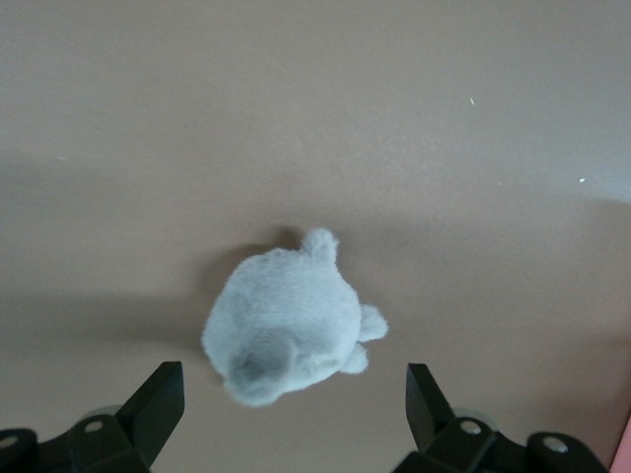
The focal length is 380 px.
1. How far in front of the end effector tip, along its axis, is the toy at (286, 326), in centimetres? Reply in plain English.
Roughly 3.1 cm.
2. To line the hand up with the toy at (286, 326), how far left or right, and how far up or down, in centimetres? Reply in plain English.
The offset is 0.6 cm left and 1.6 cm up.
